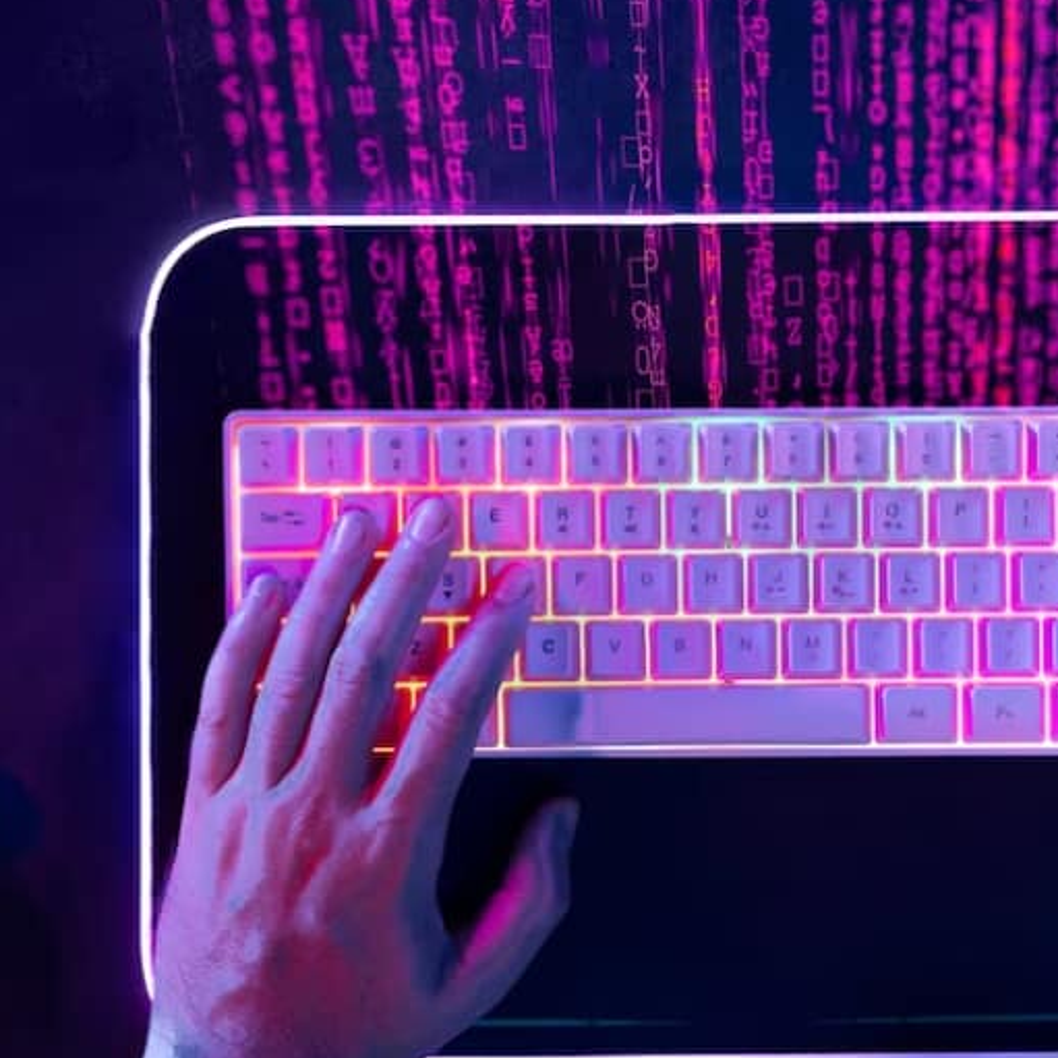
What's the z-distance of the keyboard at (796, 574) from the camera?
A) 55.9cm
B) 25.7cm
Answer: A)
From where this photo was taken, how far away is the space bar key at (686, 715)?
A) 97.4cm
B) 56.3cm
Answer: B)
